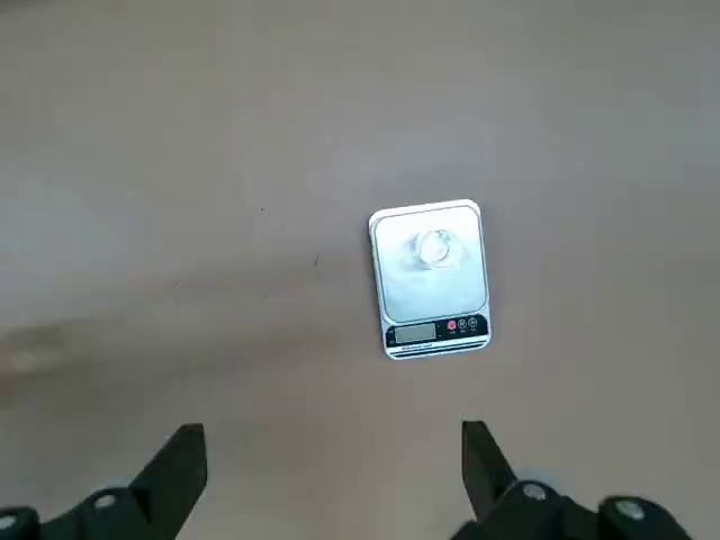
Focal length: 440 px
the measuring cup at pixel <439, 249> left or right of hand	Right
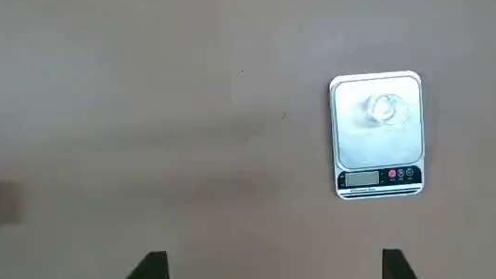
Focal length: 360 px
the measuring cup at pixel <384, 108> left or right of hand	Right
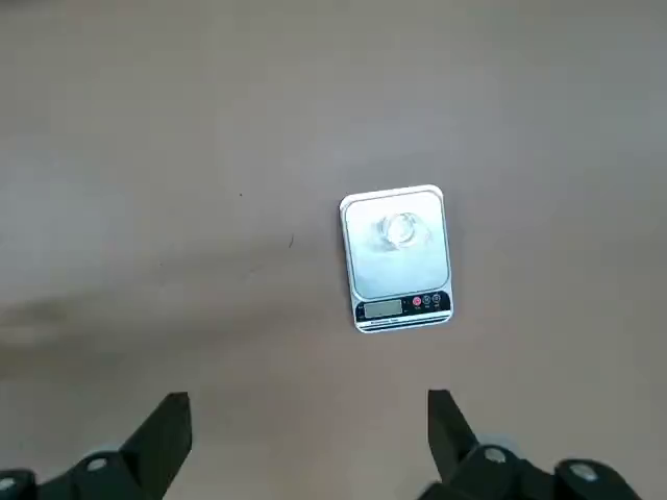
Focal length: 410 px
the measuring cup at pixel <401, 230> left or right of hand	Right
